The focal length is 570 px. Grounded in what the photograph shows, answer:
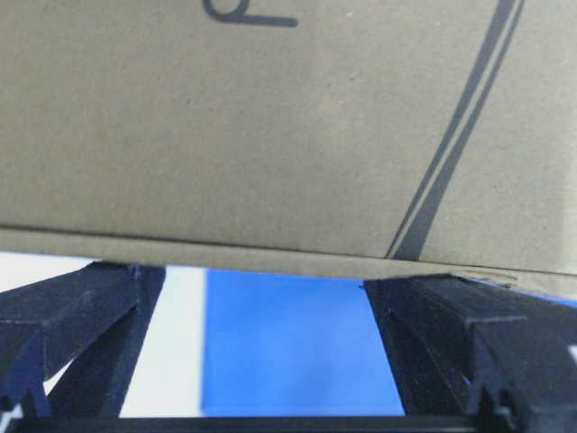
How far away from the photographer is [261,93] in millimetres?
116

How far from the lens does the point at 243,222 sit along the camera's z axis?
0.105 meters

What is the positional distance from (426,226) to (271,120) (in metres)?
0.040

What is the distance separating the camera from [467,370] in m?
0.091

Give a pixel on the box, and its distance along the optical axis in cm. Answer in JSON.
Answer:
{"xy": [288, 126], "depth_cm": 11.8}

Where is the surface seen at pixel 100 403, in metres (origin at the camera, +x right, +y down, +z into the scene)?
(-0.035, 0.038, 0.114)

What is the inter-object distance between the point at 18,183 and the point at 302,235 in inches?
2.35

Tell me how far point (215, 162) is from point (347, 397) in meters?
0.281

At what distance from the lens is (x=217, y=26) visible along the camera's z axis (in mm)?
114

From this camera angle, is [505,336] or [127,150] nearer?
[505,336]

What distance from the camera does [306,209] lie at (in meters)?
0.120

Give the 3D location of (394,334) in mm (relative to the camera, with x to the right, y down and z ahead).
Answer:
(27, 29, 135)

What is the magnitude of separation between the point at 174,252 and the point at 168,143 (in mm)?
24

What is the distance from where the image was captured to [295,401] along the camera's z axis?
0.365 metres

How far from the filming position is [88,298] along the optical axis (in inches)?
4.05

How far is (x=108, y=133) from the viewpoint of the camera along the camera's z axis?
11.7cm

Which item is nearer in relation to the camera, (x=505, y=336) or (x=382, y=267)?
(x=505, y=336)
